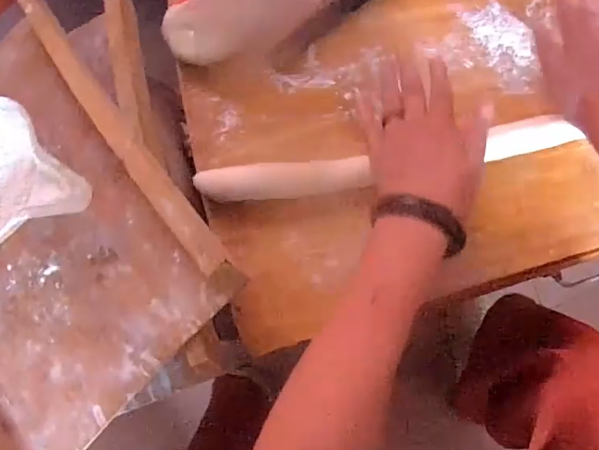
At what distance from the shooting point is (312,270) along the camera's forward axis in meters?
0.436

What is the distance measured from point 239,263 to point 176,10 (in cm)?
27.2

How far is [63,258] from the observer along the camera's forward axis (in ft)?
1.273

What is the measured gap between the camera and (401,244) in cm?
33.8

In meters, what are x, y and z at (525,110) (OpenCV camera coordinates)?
(0.216, -0.121, 0.439)

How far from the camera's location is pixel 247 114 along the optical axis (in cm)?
48.4

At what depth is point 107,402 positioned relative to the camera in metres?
0.361

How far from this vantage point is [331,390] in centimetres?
27.2

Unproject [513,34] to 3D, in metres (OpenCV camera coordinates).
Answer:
(0.213, -0.212, 0.457)

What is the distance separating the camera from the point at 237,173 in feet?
1.461

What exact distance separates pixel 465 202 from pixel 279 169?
169 mm

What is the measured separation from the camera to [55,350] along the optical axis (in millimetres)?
373

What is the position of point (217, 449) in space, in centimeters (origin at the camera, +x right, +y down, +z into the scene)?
(-8.8, 21.2, 43.7)

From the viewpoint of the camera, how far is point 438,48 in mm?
466
